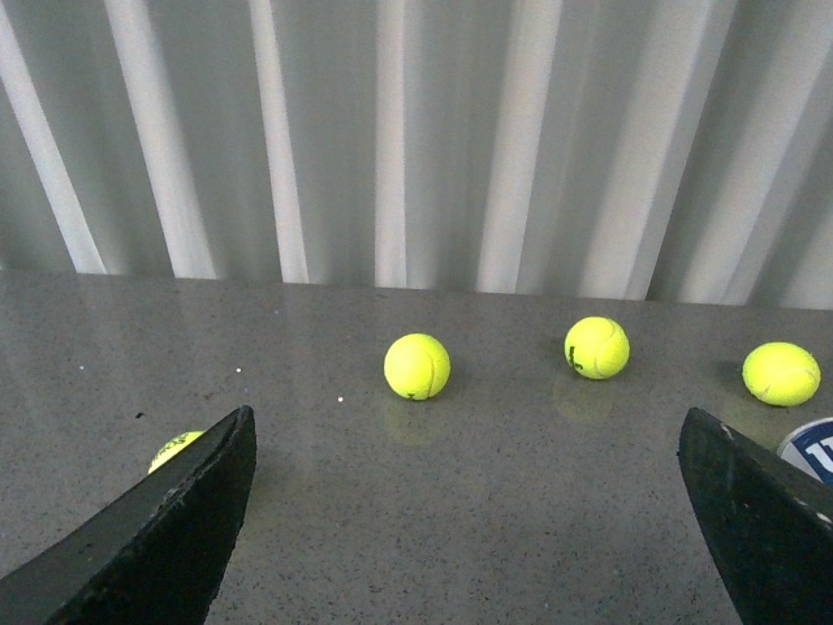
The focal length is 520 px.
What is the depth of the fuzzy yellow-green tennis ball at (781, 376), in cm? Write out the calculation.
Physical span ≈ 6.6 cm
Opposite edges: (781, 343), (781, 405)
Span in the image = 405 − 343 = 62 px
Distance from the camera = focal length × physical span ÷ span in the image = 520 × 6.6 ÷ 62 = 55.4 cm
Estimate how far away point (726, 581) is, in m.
0.087
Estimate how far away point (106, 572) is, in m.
0.060
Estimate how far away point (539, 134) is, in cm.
62.3
